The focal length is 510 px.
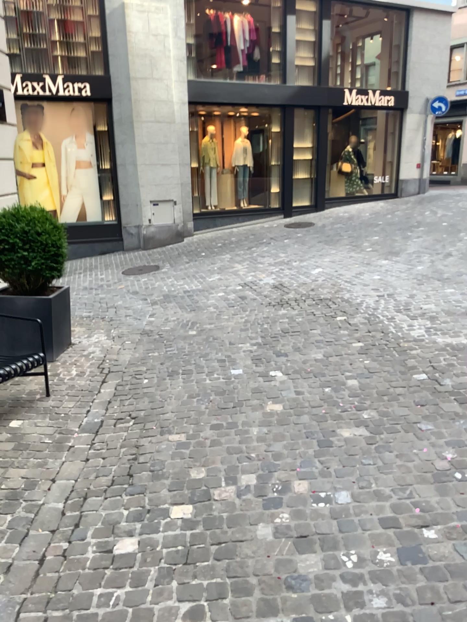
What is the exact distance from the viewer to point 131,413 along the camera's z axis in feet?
11.6

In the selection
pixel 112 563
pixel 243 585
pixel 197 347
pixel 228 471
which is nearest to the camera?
pixel 243 585

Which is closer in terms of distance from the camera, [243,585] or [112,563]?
[243,585]

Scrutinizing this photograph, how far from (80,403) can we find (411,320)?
311 cm

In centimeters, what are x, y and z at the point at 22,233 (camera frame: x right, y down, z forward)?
(-185, -62, 451)

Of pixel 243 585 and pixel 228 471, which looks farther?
pixel 228 471

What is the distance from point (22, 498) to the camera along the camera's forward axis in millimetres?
2617

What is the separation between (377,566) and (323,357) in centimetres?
234

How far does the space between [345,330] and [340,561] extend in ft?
9.78

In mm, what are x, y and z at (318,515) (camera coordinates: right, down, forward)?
(389, 954, 2326)

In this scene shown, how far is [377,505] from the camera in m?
2.35

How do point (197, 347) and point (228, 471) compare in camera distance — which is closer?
point (228, 471)

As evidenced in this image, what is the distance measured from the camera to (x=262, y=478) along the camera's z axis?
8.66 feet

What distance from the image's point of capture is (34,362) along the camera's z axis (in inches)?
177

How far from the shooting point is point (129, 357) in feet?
15.1

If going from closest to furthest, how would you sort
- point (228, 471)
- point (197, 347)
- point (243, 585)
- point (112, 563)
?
1. point (243, 585)
2. point (112, 563)
3. point (228, 471)
4. point (197, 347)

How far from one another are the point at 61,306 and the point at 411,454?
3.34 m

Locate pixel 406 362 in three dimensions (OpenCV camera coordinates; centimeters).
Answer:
(135, 45, 401)

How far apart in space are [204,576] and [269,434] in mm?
1149

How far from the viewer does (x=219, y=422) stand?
3301mm

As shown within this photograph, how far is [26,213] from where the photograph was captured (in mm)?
4703

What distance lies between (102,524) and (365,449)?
4.67 feet

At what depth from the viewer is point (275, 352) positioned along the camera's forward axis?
4.48m
